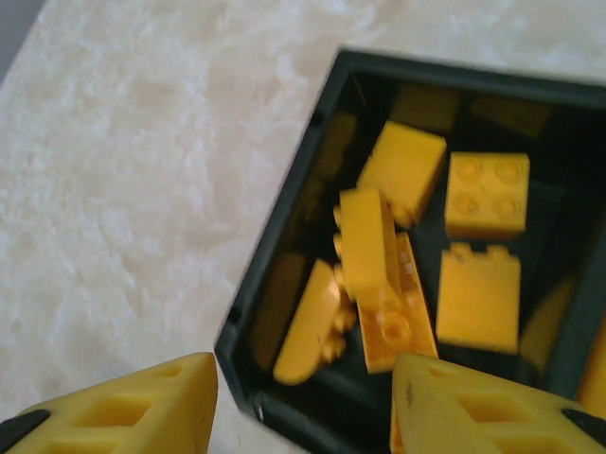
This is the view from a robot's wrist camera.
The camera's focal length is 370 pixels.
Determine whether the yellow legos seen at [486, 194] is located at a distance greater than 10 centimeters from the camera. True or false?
True
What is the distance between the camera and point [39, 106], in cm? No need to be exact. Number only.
37
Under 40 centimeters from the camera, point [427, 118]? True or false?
True
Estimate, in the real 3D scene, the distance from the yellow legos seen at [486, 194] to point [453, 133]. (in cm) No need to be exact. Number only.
3
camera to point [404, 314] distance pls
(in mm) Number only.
176
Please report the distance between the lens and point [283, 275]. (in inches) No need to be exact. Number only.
7
